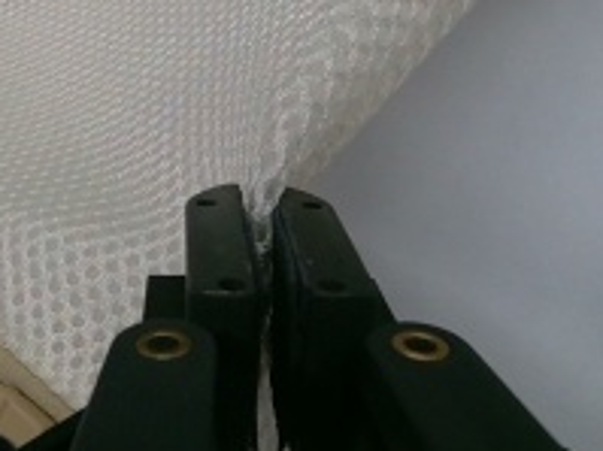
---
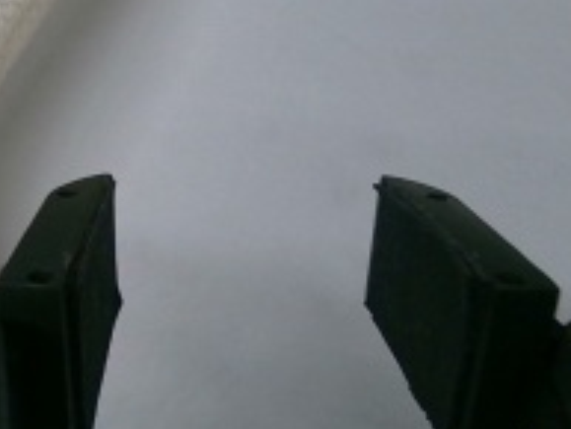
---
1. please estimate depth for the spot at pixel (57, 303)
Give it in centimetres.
7.0 centimeters from the camera.
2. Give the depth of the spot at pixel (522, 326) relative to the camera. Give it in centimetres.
About 7.7 centimeters from the camera.
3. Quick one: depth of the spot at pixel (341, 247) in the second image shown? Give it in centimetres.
Approximately 17.2 centimeters.
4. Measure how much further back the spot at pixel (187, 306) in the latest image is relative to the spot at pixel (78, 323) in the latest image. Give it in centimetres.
9.1 centimeters more distance.
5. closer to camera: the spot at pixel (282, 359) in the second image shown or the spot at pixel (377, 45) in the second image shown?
Going with the spot at pixel (282, 359) in the second image shown.
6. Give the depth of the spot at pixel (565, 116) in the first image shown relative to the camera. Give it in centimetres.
Somewhere near 17.0 centimeters.
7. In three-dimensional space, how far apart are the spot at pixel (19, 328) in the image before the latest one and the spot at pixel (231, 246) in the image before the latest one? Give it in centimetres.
Somewhere around 6.1 centimeters.
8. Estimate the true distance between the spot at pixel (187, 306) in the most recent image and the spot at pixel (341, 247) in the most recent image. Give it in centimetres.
Looks like 4.3 centimeters.
